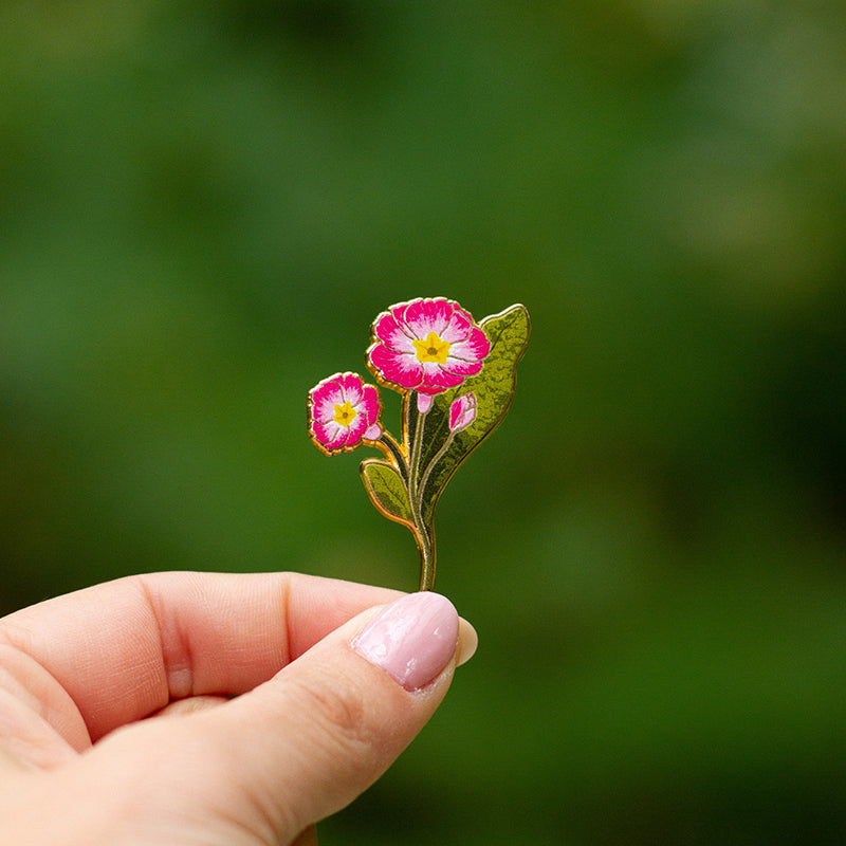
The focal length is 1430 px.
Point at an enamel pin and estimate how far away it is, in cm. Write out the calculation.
Pixel: (434, 405)
Edge pixels: (374, 504), (467, 312)
Size in pixels = sqrt((467 - 374)^2 + (504 - 312)^2) = 213 px
Actual size ≈ 3.2 cm
Distance from the camera = focal length * actual size / size in pixels = 1430 * 3.2 / 213 = 21.5 cm
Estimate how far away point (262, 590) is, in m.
0.228
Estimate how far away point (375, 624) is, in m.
0.193
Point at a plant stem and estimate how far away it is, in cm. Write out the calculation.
Pixel: (418, 500)
Edge pixels: (409, 394), (426, 589)
Size in pixels = sqrt((426 - 409)^2 + (589 - 394)^2) = 196 px
Actual size ≈ 3.0 cm
Distance from the camera = focal length * actual size / size in pixels = 1430 * 3.0 / 196 = 21.9 cm
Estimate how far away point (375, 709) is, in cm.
18.5
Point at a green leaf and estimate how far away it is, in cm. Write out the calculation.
Pixel: (486, 402)
Edge pixels: (423, 520), (525, 307)
Size in pixels = sqrt((525 - 423)^2 + (520 - 307)^2) = 236 px
Actual size ≈ 3.5 cm
Distance from the camera = focal length * actual size / size in pixels = 1430 * 3.5 / 236 = 21.2 cm
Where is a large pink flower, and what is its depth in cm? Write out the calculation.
Pixel: (426, 346)
Edge pixels: (367, 350), (489, 343)
Size in pixels = sqrt((489 - 367)^2 + (350 - 343)^2) = 122 px
Actual size ≈ 1.8 cm
Distance from the camera = focal length * actual size / size in pixels = 1430 * 1.8 / 122 = 21.1 cm
